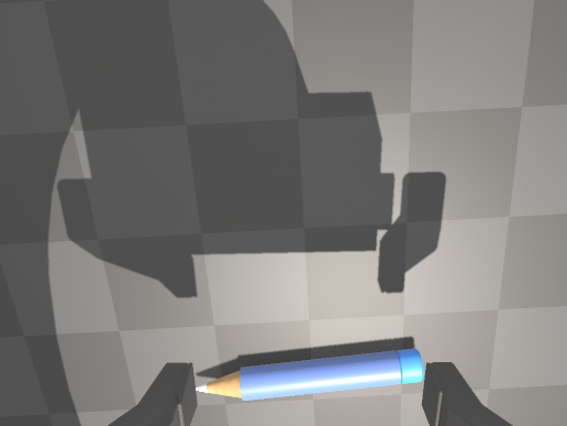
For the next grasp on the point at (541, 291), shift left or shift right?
right
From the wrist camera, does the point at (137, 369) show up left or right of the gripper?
left
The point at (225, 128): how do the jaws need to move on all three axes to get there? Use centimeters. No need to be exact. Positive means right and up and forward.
(-4, +9, +6)
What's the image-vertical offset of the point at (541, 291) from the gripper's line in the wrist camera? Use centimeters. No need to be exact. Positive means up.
+1
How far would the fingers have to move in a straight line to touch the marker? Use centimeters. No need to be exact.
5
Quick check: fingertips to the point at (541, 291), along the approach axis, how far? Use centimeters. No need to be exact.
6
